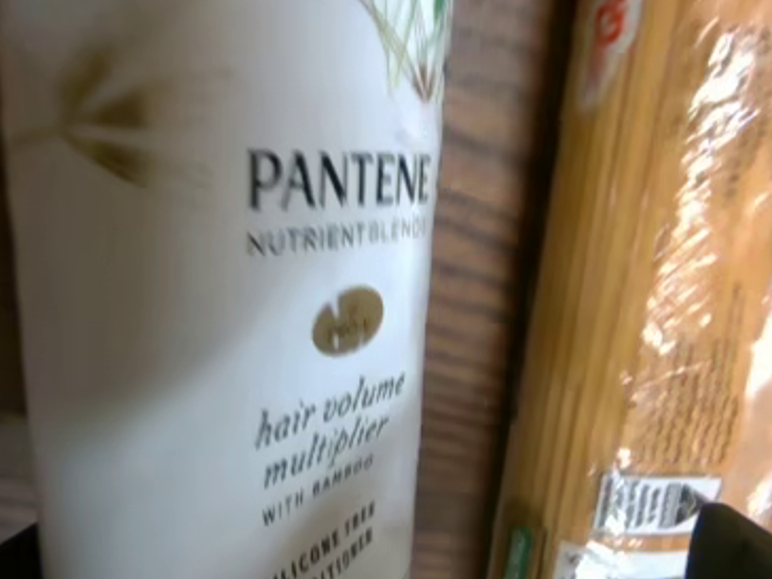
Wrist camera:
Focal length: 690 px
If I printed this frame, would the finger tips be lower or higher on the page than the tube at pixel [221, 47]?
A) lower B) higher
A)
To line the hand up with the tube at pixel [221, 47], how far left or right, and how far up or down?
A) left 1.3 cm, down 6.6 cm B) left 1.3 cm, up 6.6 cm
B)
